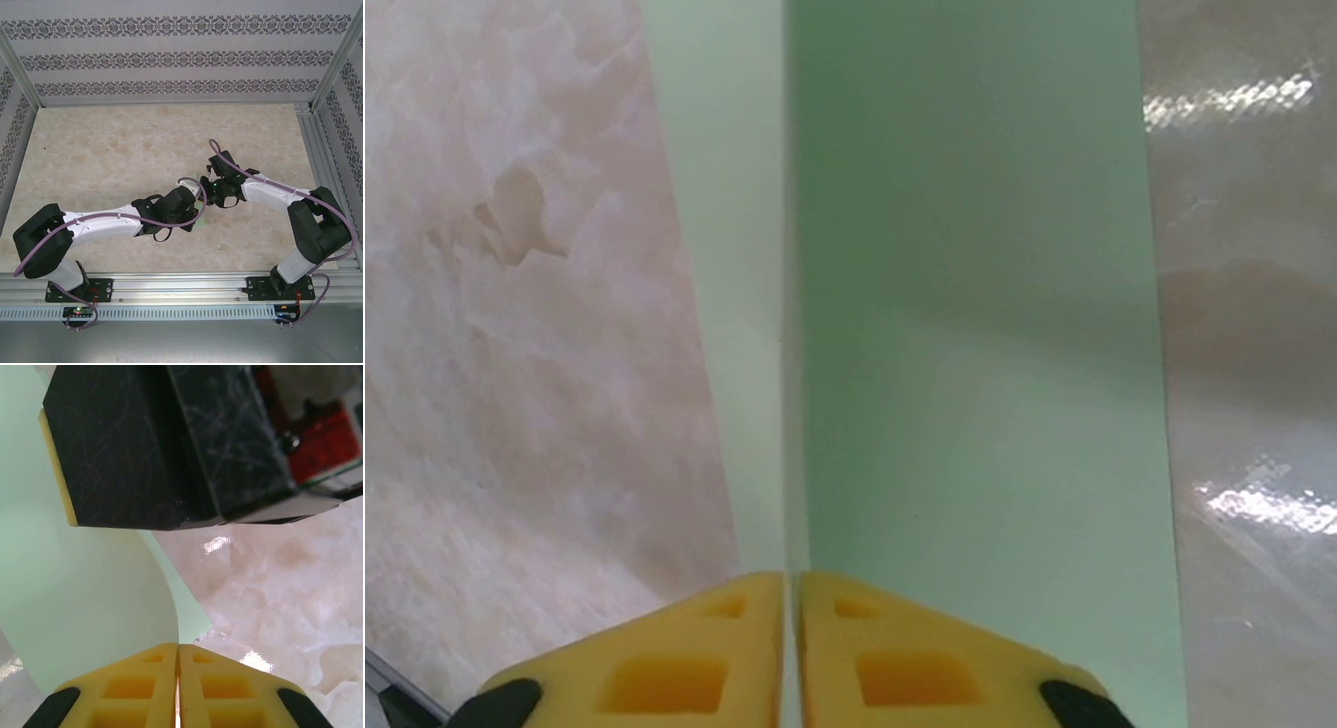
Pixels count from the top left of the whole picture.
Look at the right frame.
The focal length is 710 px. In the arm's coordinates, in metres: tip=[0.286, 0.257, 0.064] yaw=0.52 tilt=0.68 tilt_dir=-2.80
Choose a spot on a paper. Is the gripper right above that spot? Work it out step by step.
Paper: pixel (970, 256)
Going straight down, the gripper lands at: (969, 450)
Error right in the image ≈ -0.002 m
Error up in the image ≈ 0.036 m
Image right, in the arm's axes = (cos(yaw), sin(yaw)) = (cos(0.52), sin(0.52)) = (0.868, 0.497)
Image up, in the arm's axes = (-sin(yaw), cos(yaw)) = (-0.497, 0.868)
Move = error right · image right + error up · image up = -0.002 · (0.868, 0.497) + 0.036 · (-0.497, 0.868) = (-0.020, 0.030) m
New position = tip + move = (0.286, 0.257) + (-0.020, 0.030) = (0.266, 0.287) m
Distance to move = √((-0.020)² + 0.030²) = 0.036 m
Lined up (within 0.02 m)? 0.036 ≥ 0.02, so no
